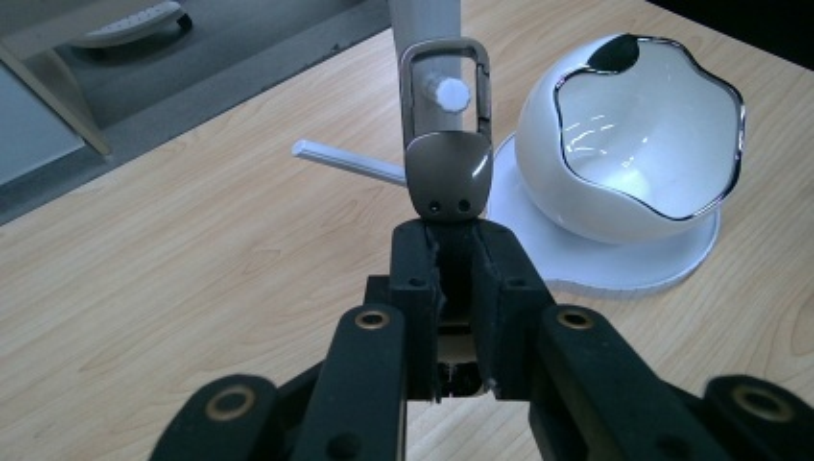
- check: width of the white bowl located at (634,120) < 7.9 inches?
1: Yes
2: No
- 1: Yes
